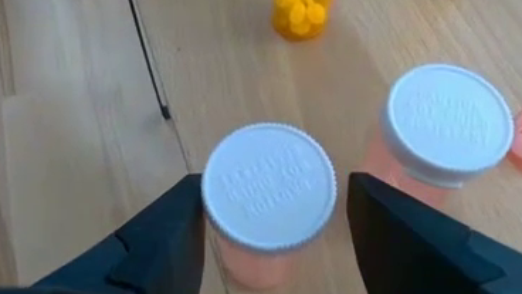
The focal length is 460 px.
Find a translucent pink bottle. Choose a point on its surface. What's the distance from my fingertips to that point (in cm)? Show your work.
Where the fingertips would meet: pixel (284, 191), depth ≈ 10.9 cm
Translucent pink bottle: pixel (440, 135), depth ≈ 9.5 cm
Ahead = object depth - fingertip depth = 9.5 - 10.9 = -1.4 cm
Right of the fingertips ≈ 3.1 cm
Down from the fingertips ≈ -1.4 cm
Straight-line distance = √(ahead² + right² + down²) = √((-1.4)² + 3.1² + (-1.4)²) = 3.7 cm
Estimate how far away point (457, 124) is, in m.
0.10
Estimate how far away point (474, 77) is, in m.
0.10
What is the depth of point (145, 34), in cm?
18.6
